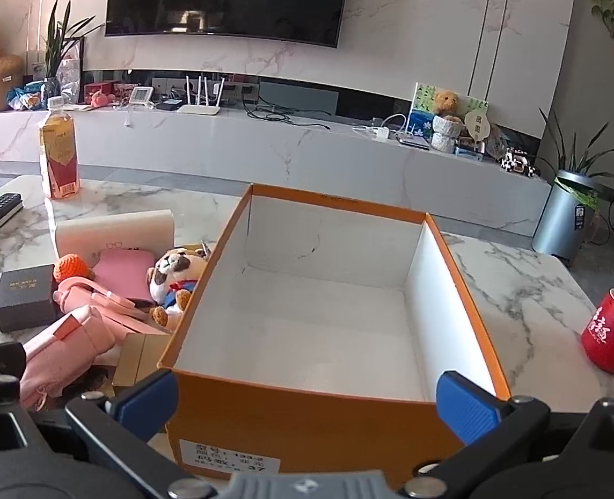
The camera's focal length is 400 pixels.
**camera distance: point (221,414) less than point (207,243)? Answer yes or no.**
Yes

**Estimate the distance from the camera to point (452,120).**
About 1.79 m

**Can you measure point (221,414) to point (207,243)?**
About 0.37 m

